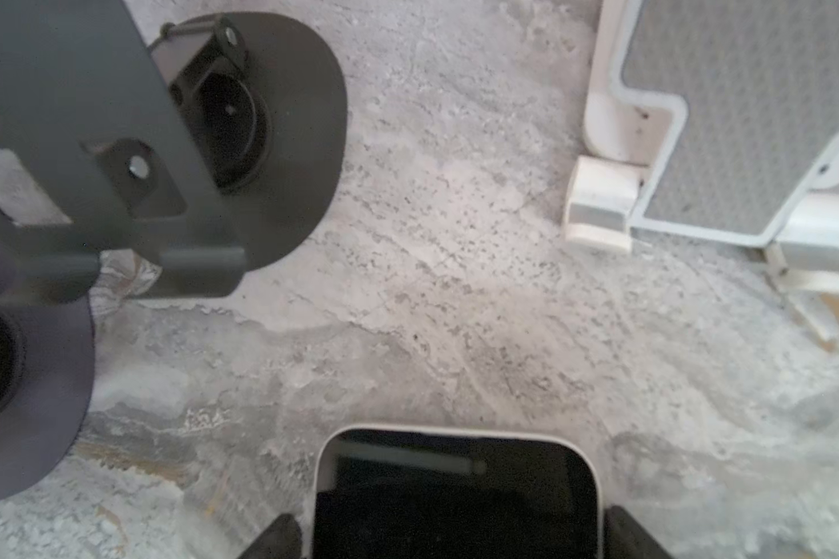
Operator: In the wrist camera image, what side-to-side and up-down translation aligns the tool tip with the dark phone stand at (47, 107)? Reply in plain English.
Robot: 2.8 inches to the left and 3.5 inches up in the gripper's frame.
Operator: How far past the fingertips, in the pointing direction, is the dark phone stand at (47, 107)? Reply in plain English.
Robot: Estimated 0.6 inches.
